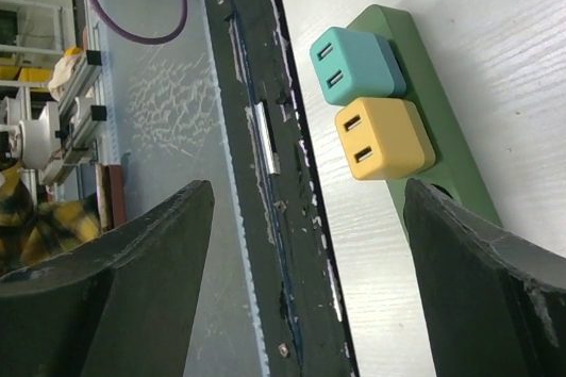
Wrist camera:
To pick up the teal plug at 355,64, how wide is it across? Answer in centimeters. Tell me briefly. It's about 4.8 centimetres across.
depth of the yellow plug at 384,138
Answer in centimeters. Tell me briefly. The depth is 23.0 centimetres.
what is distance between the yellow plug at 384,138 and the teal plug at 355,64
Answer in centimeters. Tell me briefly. They're about 4.5 centimetres apart.
